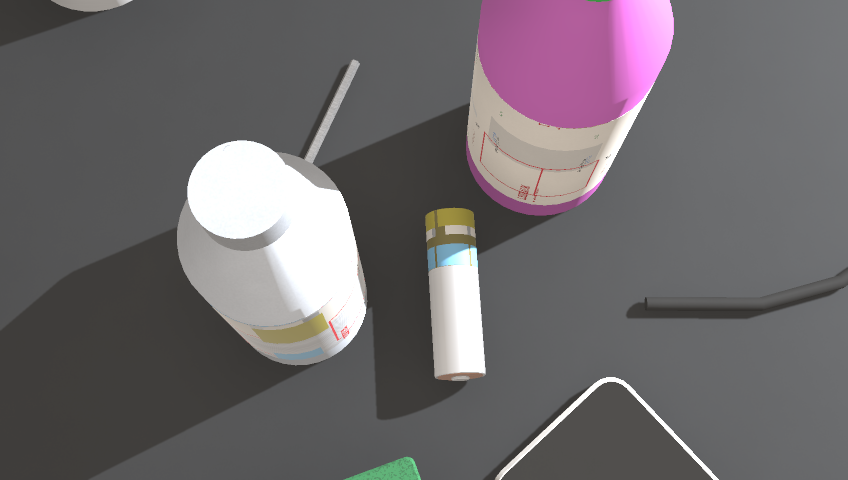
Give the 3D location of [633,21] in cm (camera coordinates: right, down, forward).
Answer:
(6.5, -6.8, 30.1)

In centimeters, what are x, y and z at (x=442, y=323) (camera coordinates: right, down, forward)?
(0.8, 3.4, 39.6)

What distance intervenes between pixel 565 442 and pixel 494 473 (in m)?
0.03

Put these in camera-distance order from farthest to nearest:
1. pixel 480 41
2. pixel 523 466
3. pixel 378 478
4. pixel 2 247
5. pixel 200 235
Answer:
pixel 2 247 > pixel 523 466 > pixel 378 478 > pixel 480 41 > pixel 200 235

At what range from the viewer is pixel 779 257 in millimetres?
423

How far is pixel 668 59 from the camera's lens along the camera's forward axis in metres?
0.45

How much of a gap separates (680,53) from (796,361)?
149 millimetres

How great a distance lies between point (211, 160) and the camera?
0.924ft

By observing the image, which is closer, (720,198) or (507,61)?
(507,61)

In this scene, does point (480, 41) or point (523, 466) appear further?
point (523, 466)

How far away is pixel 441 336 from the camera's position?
395 mm

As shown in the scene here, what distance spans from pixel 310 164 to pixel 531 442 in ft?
0.50

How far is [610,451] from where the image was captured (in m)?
0.39

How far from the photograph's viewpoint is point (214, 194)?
10.98 inches

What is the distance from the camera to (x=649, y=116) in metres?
0.44

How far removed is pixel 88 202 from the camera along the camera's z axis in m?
0.43

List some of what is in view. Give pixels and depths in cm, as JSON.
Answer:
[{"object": "bottle", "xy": [273, 251], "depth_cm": 29.4}]

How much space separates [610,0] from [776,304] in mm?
186
